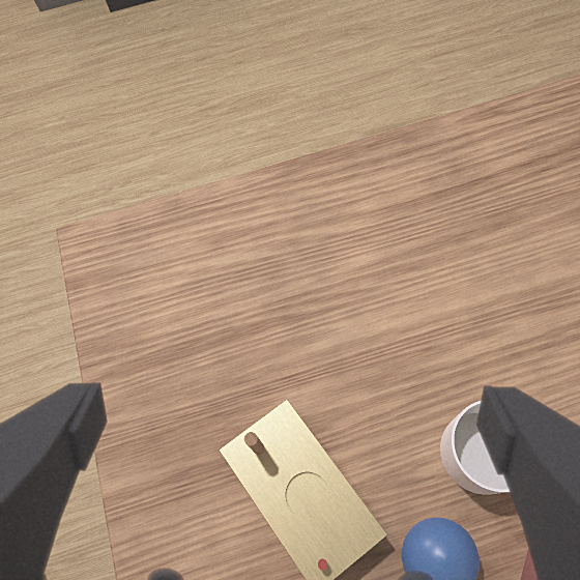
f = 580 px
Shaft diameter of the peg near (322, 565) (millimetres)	7 mm
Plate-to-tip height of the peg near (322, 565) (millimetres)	14 mm
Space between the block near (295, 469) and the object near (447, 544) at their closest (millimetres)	13 mm
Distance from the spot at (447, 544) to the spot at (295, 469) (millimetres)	124 mm
